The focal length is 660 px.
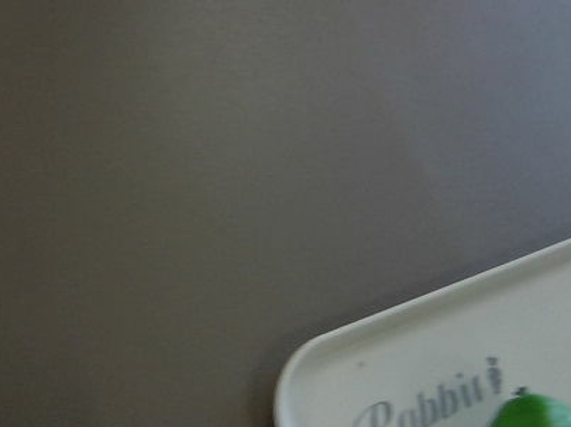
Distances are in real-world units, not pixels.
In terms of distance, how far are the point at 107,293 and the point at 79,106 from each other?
96mm

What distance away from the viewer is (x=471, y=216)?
349 millimetres

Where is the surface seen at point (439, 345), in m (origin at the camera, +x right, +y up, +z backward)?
(0.073, -0.063, -0.319)

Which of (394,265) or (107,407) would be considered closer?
(107,407)

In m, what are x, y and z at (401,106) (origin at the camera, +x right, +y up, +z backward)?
(0.064, 0.059, -0.362)

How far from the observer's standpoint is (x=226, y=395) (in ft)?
0.97

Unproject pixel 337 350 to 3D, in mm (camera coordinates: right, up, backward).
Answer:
(24, -63, -306)

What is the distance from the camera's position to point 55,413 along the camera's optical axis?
0.915 feet

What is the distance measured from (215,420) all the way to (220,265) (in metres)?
0.07

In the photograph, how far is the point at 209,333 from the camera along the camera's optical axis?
0.30 m

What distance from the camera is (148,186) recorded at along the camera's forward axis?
0.32 meters

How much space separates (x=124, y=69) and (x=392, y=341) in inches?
7.52

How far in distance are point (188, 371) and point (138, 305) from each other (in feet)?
0.12

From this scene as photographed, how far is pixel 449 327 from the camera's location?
323 mm

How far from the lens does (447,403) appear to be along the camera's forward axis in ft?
1.02

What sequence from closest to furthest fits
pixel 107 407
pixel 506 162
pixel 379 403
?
pixel 107 407, pixel 379 403, pixel 506 162

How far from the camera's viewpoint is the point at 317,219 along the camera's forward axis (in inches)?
13.03

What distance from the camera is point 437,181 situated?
0.35 meters

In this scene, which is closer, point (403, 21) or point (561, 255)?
point (561, 255)

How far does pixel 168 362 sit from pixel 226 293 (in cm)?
4.1

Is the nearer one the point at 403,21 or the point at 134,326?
the point at 134,326

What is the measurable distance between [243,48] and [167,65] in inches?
1.69

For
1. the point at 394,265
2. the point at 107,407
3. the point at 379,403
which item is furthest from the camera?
the point at 394,265
